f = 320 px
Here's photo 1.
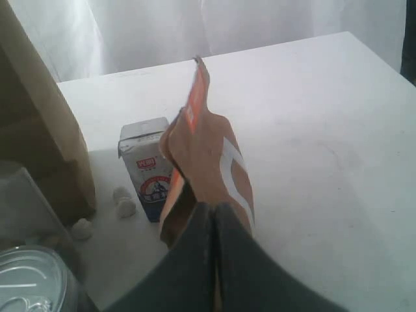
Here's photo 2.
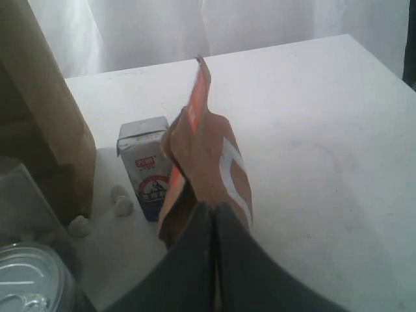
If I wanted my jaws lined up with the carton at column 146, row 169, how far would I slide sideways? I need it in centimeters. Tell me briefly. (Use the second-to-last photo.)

Roughly 5.7 cm left.

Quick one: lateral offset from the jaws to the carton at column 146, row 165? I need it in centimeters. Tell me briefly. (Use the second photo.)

5.8 cm left or so.

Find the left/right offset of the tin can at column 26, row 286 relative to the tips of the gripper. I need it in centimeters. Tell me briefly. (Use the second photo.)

I'd say 9.7 cm left.

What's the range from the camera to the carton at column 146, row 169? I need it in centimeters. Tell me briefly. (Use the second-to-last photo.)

About 30.4 cm from the camera.

